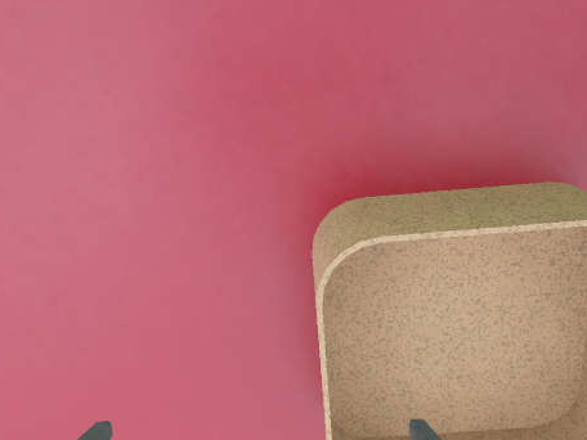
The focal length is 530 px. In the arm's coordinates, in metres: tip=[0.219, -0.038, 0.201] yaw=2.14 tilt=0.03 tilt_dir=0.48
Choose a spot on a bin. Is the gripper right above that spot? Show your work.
Bin: pixel (494, 345)
Where the gripper would land: (279, 247)
Error right in the image ≈ 0.116 m
Error up in the image ≈ -0.056 m
Image right, in the arm's axes = (cos(yaw), sin(yaw)) = (cos(2.14), sin(2.14)) = (-0.539, 0.842)
Image up, in the arm's axes = (-sin(yaw), cos(yaw)) = (-0.842, -0.539)
Move = error right · image right + error up · image up = 0.116 · (-0.539, 0.842) + (-0.056) · (-0.842, -0.539) = (-0.015, 0.128) m
New position = tip + move = (0.219, -0.038) + (-0.015, 0.128) = (0.204, 0.090) m
Length of the move = √((-0.015)² + 0.128²) = 0.129 m
Lined up (within 0.02 m)? 0.129 ≥ 0.02, so no
